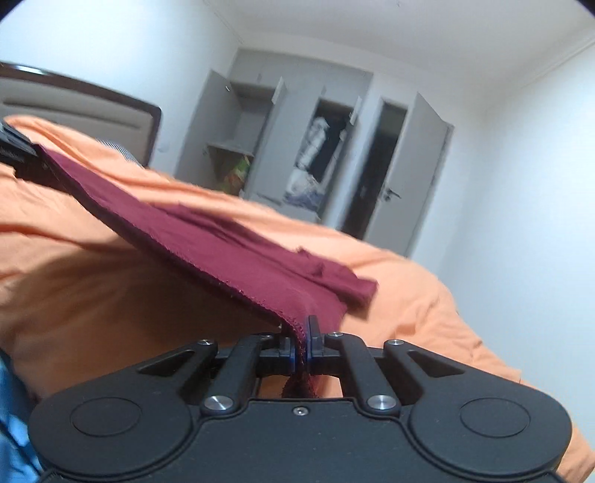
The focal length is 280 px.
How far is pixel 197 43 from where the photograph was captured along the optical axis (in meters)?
2.139

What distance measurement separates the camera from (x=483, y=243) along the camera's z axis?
194.0cm

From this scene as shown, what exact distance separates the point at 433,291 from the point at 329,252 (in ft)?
0.928

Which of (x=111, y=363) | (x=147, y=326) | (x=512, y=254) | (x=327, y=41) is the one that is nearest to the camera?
(x=111, y=363)

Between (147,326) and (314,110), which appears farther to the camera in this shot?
(314,110)

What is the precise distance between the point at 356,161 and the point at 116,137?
2324 millimetres

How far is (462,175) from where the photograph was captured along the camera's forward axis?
8.521 ft

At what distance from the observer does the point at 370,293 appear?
0.467 m

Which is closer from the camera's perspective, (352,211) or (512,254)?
(512,254)

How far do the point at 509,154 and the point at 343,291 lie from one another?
90.74 inches

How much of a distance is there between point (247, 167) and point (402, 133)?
1733 mm

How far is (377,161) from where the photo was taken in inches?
116.04

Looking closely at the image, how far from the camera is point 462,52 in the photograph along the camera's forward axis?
173.2cm

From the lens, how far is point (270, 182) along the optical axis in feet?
9.981

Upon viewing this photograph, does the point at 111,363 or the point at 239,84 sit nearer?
the point at 111,363

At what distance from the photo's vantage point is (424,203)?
9.066 ft

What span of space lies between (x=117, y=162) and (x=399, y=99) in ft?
9.322

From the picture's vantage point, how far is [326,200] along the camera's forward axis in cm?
292.8

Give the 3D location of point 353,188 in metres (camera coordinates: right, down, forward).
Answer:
(0.551, -0.712, 2.900)

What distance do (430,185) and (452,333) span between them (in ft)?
8.825

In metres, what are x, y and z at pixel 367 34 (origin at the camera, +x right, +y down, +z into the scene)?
(0.681, -2.267, 2.139)

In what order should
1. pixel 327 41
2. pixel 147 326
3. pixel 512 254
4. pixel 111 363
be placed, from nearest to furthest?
pixel 111 363 < pixel 147 326 < pixel 512 254 < pixel 327 41

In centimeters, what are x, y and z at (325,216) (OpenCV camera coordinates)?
(25.4, -41.7, 299.2)
